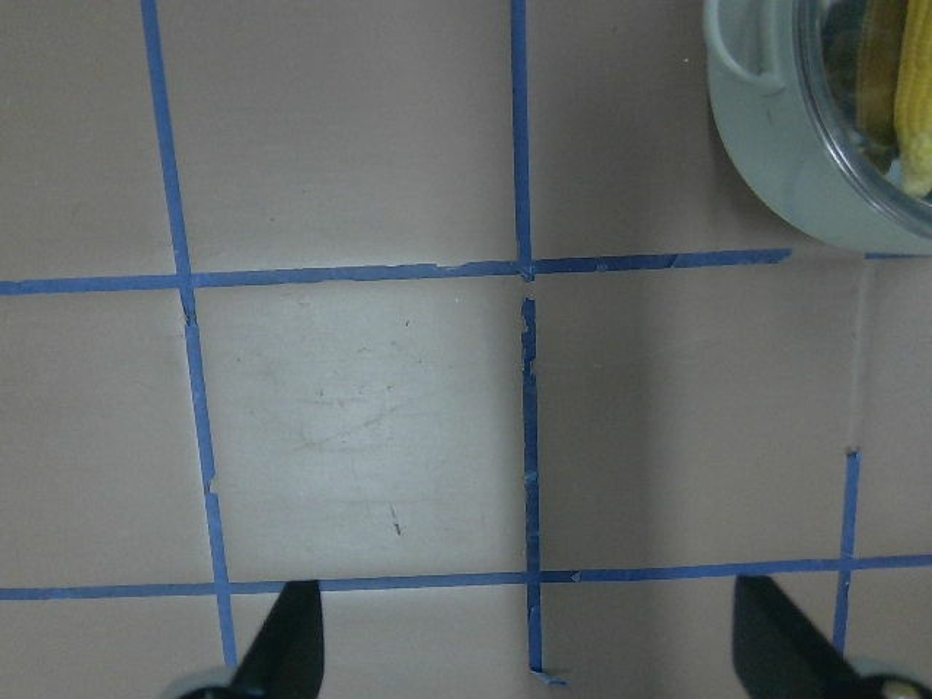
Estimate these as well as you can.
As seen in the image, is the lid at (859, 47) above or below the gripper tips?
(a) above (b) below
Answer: a
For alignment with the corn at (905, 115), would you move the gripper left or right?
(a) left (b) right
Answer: b
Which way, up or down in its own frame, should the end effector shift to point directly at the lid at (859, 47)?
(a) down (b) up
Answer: b
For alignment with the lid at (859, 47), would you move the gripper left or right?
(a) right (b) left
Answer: a
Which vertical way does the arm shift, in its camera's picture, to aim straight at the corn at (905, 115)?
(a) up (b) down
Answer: a
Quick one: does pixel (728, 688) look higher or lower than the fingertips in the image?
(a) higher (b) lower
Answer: b
